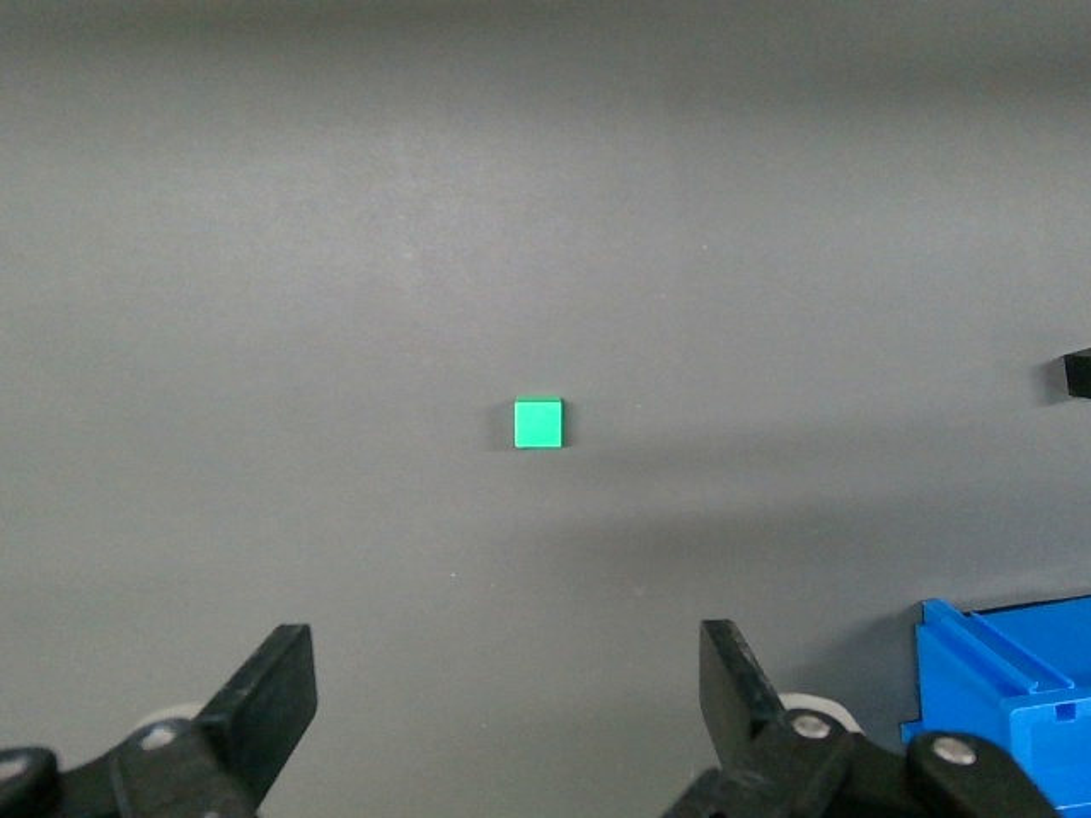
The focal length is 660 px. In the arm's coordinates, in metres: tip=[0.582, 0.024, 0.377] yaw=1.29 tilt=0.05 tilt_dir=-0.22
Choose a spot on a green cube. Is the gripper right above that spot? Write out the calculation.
Green cube: at (539, 413)
Where the gripper would land: (536, 435)
Gap right in the image ≈ 0.002 m
Gap up in the image ≈ 0.017 m
Image right, in the arm's axes = (cos(yaw), sin(yaw)) = (cos(1.29), sin(1.29)) = (0.277, 0.961)
Image up, in the arm's axes = (-sin(yaw), cos(yaw)) = (-0.961, 0.277)
Move = gap right * image right + gap up * image up = 0.002 * (0.277, 0.961) + 0.017 * (-0.961, 0.277) = (-0.016, 0.007) m
Target = tip + move = (0.582, 0.024) + (-0.016, 0.007) = (0.566, 0.031) m
Length of the move = sqrt((-0.016)^2 + 0.007^2) = 0.017 m
Lined up (within 0.02 m)? 0.017 < 0.02, so yes
